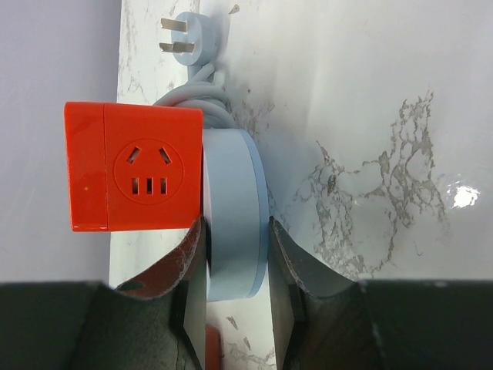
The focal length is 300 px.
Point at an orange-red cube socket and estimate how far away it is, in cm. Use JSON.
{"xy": [134, 156], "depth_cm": 13.4}
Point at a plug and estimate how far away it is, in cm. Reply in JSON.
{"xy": [192, 46], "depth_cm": 22.4}
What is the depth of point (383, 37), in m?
0.13
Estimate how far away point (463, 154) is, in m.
0.11
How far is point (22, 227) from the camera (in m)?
0.48
